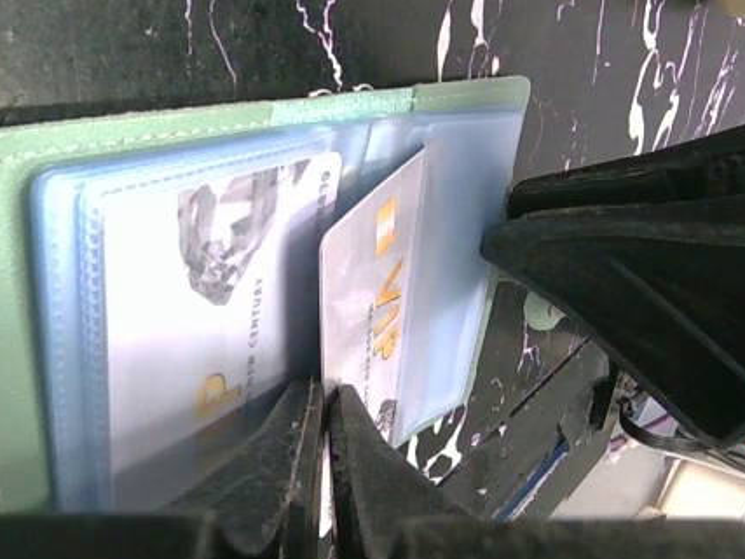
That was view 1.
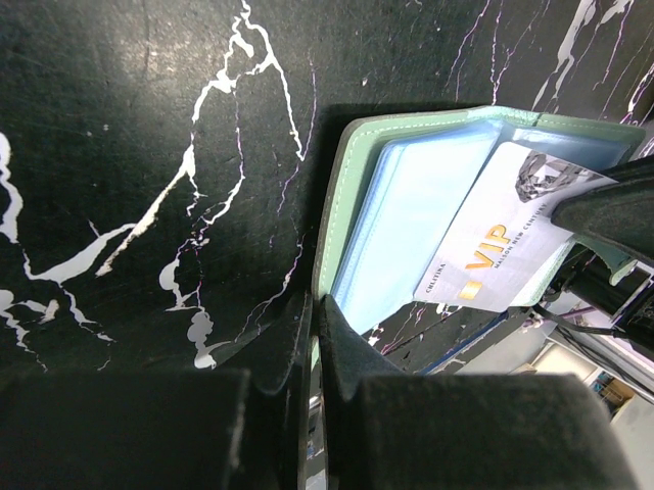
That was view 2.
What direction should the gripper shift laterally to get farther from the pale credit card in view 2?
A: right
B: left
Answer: B: left
